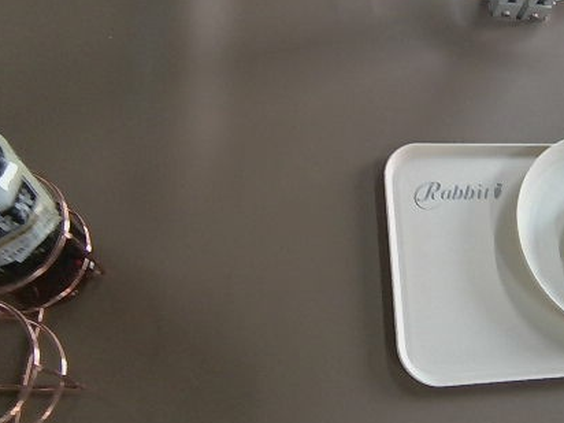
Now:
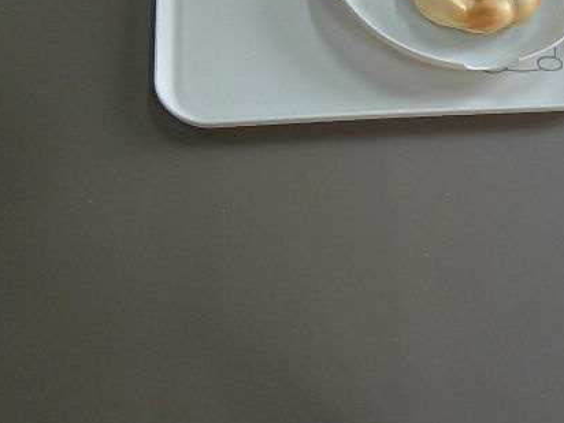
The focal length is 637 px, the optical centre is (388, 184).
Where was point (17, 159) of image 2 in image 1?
[296, 412]
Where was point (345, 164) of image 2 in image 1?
[535, 414]
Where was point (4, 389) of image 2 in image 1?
out of view
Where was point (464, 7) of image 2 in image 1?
out of view
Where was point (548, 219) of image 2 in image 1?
out of view
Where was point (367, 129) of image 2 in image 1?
[549, 382]
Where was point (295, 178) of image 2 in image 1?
out of view
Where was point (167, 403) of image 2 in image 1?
out of view
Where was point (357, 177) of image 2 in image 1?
out of view
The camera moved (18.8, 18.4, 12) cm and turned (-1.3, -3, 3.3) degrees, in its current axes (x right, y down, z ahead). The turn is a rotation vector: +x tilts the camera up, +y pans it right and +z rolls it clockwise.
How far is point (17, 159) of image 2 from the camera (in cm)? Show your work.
In image 1: (296, 412)
Lens distortion: small
Corrected for the turn = (296, 412) rotated by (1.3, 3, -3.3) degrees = (343, 398)
Parallax in x = 343 - 17 = 326 px
Pixels from centre = 343 - 388 = -45 px
Depth = (focal length * move right - pixels from centre * move ahead) / parallax = (637 * 18.8 - (-45) * 12) / 326 = (11975.6 - (-540)) / 326 = 12515.6 / 326 = 38.4 cm
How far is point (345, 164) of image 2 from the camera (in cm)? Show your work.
In image 1: (535, 414)
Lens distortion: small
Corrected for the turn = (535, 414) rotated by (1.3, 3, -3.3) degrees = (582, 391)
Parallax in x = 582 - 345 = 237 px
Pixels from centre = 582 - 388 = 194 px
Depth = (focal length * move right - pixels from centre * move ahead) / parallax = (637 * 18.8 - 194 * 12) / 237 = (11975.6 - 2328) / 237 = 9647.6 / 237 = 40.7 cm
